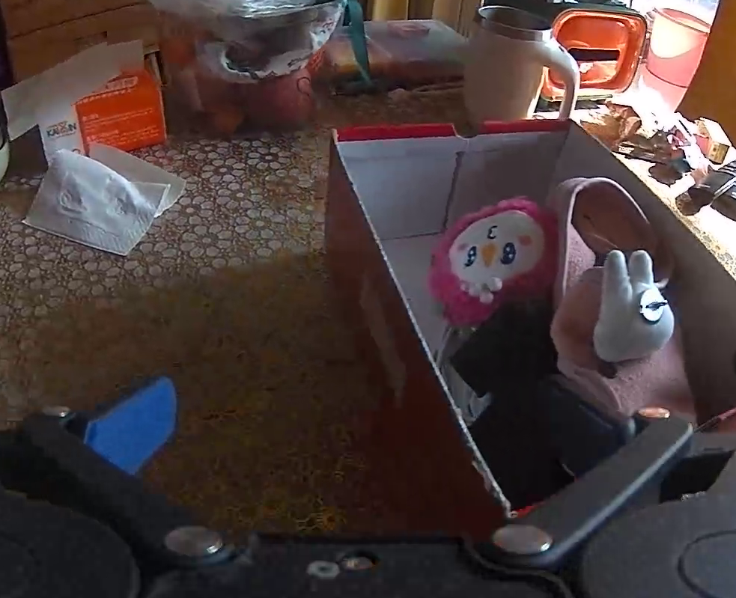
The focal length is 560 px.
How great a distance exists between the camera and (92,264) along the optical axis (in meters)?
0.40

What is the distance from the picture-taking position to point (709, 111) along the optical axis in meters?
0.93

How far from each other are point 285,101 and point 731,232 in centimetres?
49.8

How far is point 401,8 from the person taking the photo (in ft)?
5.39

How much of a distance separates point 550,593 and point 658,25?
2.83 meters

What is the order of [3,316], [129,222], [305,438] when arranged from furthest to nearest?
[129,222], [3,316], [305,438]

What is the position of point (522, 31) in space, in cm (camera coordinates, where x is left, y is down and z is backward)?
(-15.7, -26.4, -49.6)

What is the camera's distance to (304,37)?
1.663 feet

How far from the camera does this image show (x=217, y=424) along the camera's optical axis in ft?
1.06

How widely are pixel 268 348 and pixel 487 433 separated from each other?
0.502 feet

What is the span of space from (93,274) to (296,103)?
27.3cm

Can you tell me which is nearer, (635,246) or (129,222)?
(635,246)

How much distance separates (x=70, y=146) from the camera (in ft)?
1.54

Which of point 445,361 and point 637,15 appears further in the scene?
point 637,15

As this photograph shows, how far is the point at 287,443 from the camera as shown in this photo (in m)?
0.32

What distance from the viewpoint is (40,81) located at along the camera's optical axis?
454 millimetres

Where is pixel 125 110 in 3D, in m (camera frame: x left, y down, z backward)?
(0.233, -0.177, -0.477)

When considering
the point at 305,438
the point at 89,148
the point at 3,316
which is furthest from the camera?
the point at 89,148

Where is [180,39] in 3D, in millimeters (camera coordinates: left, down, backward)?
(189, -257, -492)

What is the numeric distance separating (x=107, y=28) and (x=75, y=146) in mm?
1163

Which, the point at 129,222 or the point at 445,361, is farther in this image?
the point at 129,222

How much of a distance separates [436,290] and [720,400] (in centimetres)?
19.9

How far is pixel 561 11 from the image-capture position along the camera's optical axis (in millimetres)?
549
